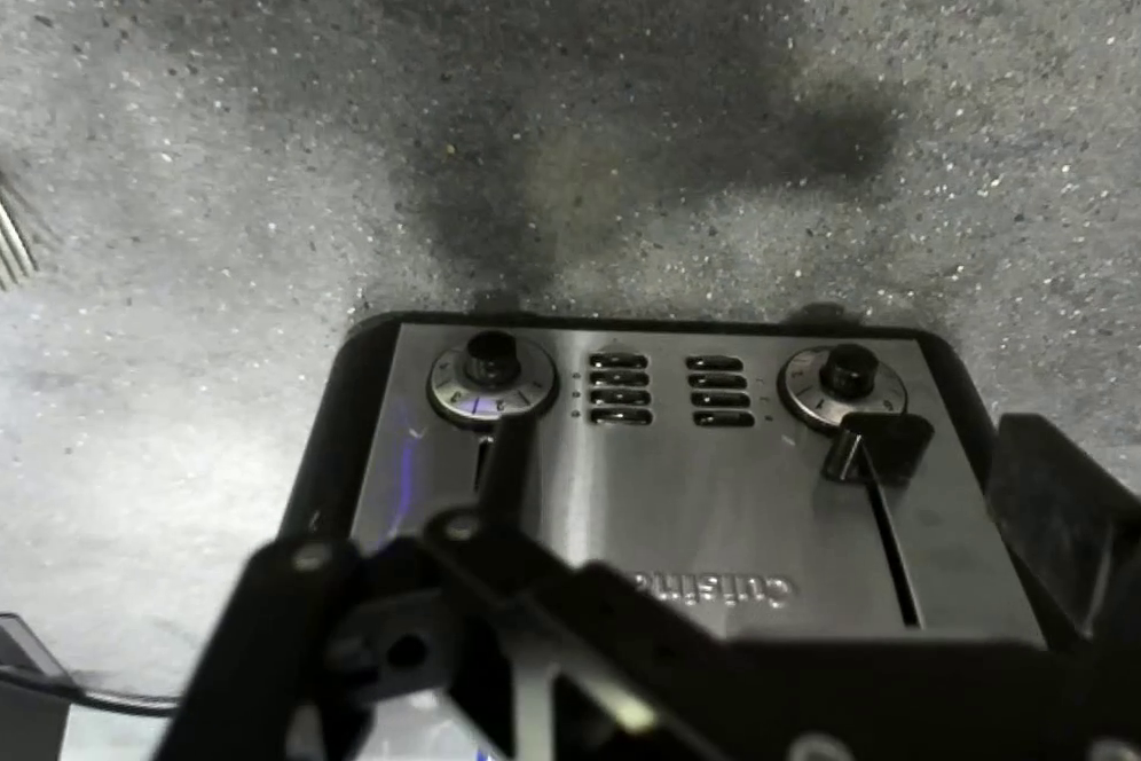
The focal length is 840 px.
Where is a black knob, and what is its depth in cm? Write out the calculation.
Location: (493, 367)
Edge pixels: (485, 331), (496, 387)
Size in the image = sqrt((496 - 485)^2 + (387 - 331)^2) = 57 px
Real size ≈ 2.2 cm
Depth = focal length * real size / size in the image = 840 * 2.2 / 57 = 32.4 cm
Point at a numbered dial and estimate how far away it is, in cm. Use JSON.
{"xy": [840, 381], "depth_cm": 32.2}
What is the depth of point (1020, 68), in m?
0.295
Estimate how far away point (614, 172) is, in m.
0.320
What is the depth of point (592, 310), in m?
0.366
